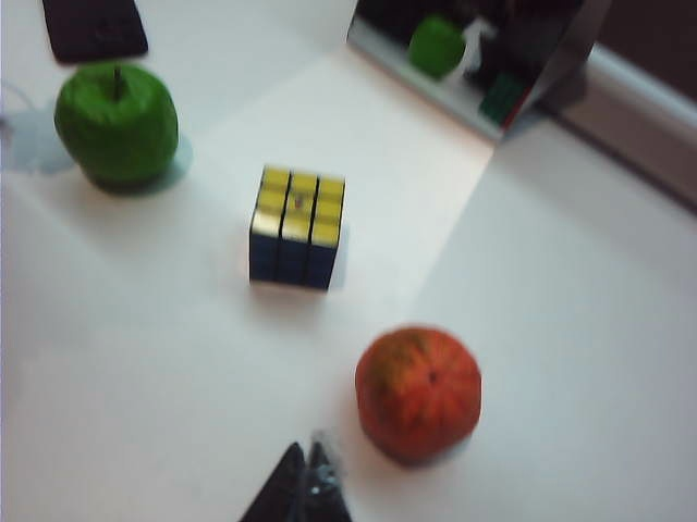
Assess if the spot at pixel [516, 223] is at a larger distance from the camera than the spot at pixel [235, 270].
Yes.
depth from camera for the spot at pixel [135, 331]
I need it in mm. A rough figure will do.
321 millimetres.
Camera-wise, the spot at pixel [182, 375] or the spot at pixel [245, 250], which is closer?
The spot at pixel [182, 375].
